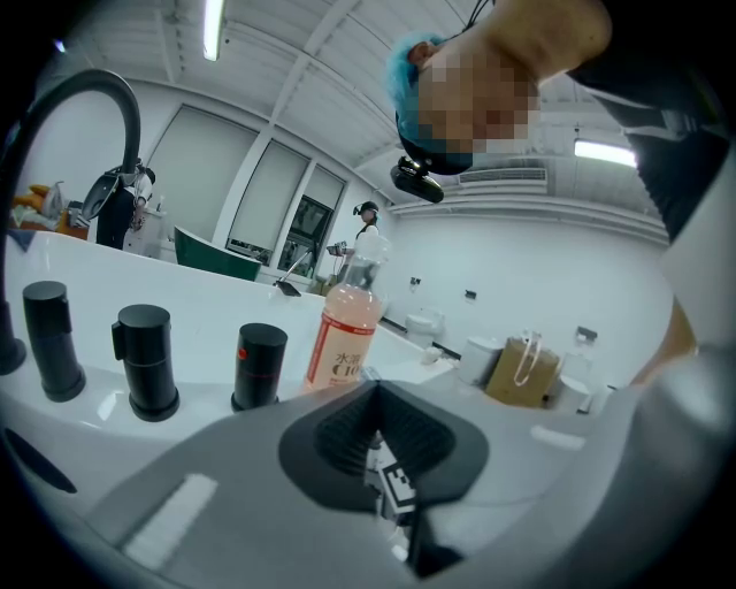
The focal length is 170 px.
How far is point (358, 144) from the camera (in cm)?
229.1
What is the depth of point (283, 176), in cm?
242.1
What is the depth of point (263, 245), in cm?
257.8
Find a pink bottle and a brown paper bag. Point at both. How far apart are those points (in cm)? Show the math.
Pink bottle: pixel (351, 313), depth ~ 16.7 cm
Brown paper bag: pixel (520, 385), depth ~ 119.0 cm
Gap in the image plane ~ 163.5 cm
Depth gap = 119.0 - 16.7 = 102.3 cm
Straight-line distance = sqrt(gap in the image plane**2 + depth gap**2) = sqrt(163.5**2 + 102.3**2) = 192.9 cm
